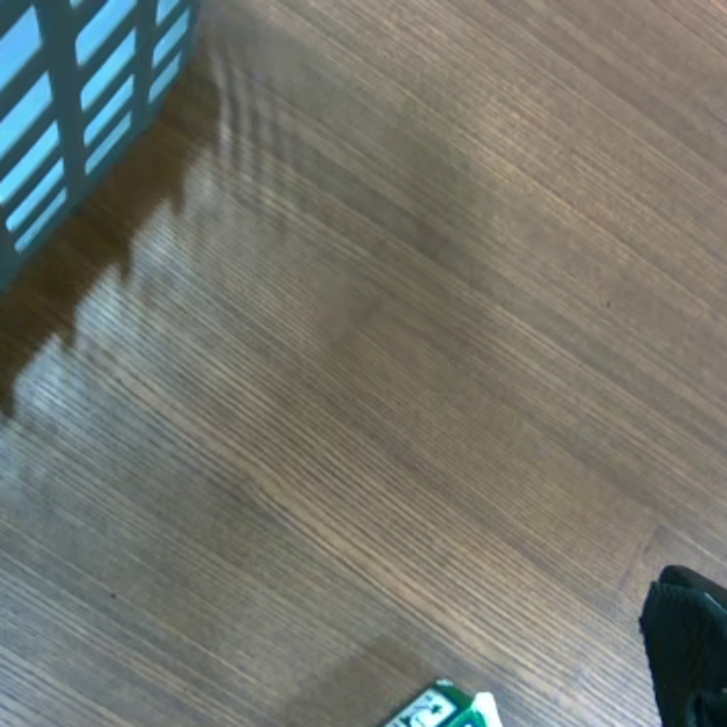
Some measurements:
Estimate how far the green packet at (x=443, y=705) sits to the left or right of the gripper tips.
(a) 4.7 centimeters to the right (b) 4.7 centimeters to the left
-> a
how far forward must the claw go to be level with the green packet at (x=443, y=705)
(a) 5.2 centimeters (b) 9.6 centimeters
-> b
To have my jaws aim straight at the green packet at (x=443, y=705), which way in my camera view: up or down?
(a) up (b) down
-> b
